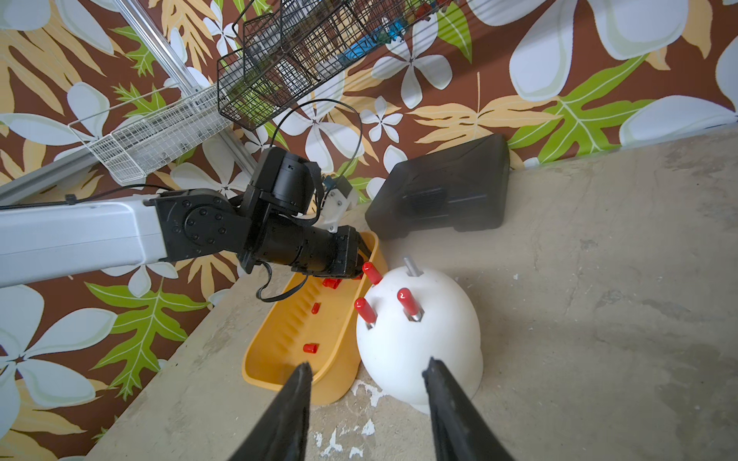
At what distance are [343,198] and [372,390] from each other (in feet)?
0.801

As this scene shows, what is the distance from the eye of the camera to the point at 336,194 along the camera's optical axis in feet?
1.293

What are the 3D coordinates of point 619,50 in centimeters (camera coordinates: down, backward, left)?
(-22.6, -34.9, -34.0)

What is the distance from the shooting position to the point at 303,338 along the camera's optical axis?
0.418m

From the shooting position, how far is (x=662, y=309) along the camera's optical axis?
225 mm

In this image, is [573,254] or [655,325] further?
[573,254]

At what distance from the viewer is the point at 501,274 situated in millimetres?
329

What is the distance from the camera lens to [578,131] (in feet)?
1.393

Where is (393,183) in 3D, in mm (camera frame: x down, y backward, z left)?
(-86, -521, -52)

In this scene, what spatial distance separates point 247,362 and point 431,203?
35.3cm

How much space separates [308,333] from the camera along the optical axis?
0.422m

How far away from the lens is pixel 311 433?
0.302 m

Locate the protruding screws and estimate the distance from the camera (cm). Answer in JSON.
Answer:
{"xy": [410, 266], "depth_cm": 23.4}

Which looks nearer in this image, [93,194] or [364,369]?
[364,369]

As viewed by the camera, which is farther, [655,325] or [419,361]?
[655,325]

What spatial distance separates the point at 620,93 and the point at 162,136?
80.5 cm

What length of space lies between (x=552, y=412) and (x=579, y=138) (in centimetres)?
40.8

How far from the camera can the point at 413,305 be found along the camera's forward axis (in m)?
0.199
